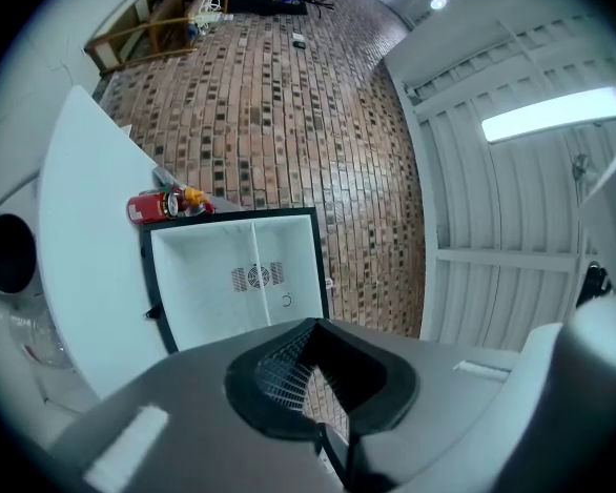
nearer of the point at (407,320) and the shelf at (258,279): The shelf at (258,279).
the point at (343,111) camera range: 85 cm.
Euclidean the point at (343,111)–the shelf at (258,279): 115 cm.
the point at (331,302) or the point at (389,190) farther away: The point at (389,190).
